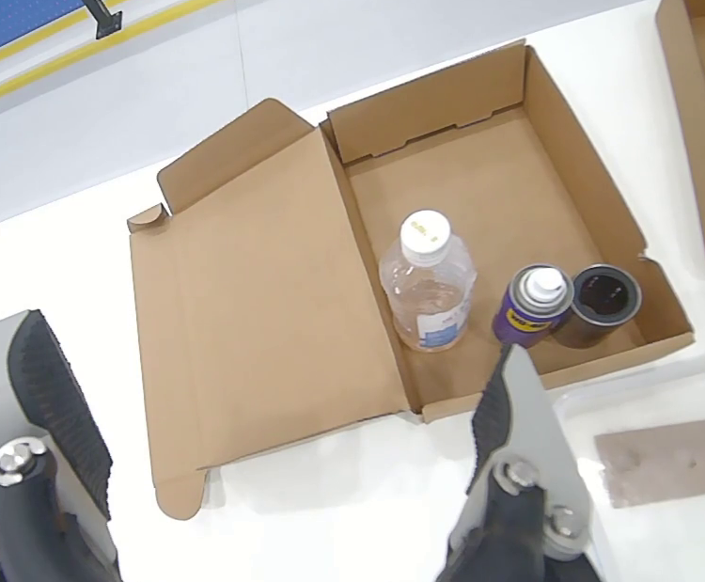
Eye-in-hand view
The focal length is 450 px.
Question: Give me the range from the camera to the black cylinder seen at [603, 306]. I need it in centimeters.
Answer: It's roughly 38 centimeters from the lens.

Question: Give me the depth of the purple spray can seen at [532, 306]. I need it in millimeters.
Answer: Around 346 millimeters.

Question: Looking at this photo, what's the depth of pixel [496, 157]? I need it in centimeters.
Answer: 51 centimeters or so.

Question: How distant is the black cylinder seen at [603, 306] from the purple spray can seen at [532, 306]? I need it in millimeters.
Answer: It's about 73 millimeters.

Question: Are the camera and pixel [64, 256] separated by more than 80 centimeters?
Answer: no

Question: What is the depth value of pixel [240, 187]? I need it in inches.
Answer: Close to 20 inches.

